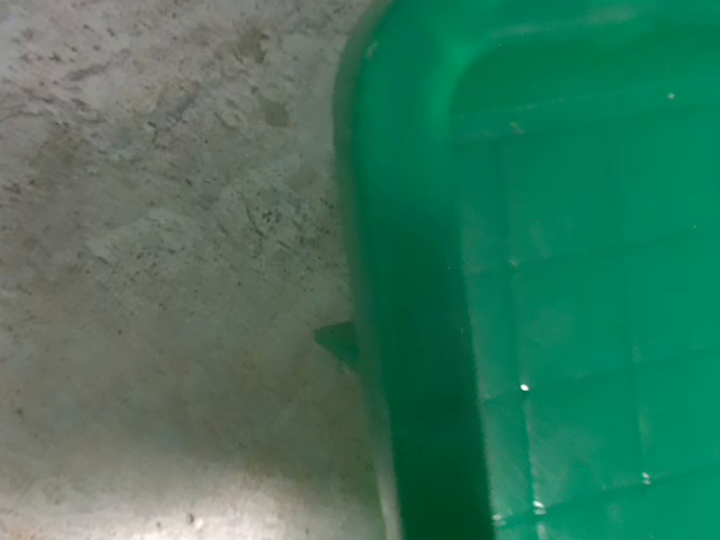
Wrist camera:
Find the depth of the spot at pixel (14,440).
Roughly 0.126 m.
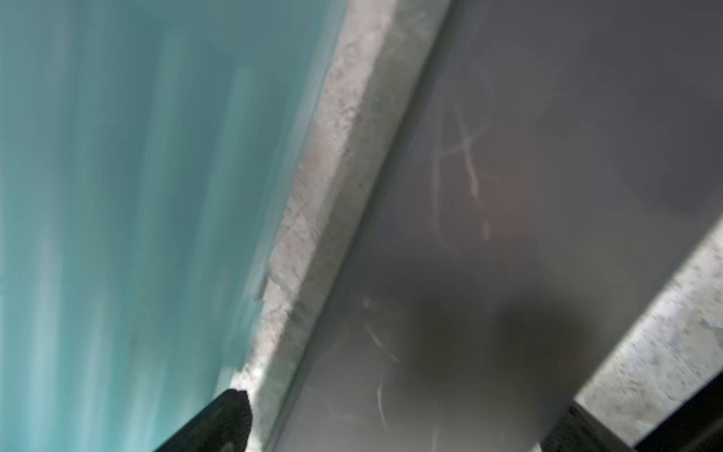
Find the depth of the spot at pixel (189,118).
Roughly 0.079 m.
